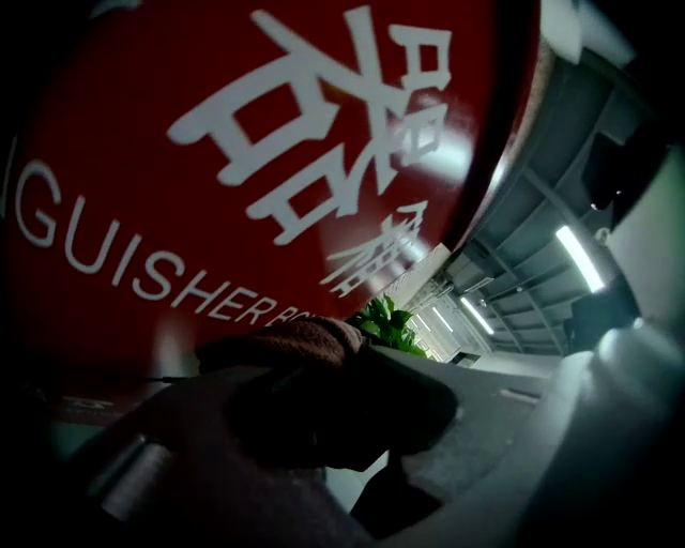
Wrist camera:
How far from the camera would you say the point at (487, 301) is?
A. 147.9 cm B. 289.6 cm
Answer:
B
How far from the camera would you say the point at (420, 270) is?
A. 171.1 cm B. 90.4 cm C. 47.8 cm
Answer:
A
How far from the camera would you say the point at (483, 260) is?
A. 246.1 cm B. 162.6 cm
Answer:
A
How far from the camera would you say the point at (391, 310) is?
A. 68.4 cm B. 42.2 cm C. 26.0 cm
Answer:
A
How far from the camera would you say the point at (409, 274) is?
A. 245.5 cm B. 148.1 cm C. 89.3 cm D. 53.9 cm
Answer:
B
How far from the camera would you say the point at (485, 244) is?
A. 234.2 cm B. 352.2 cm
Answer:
A
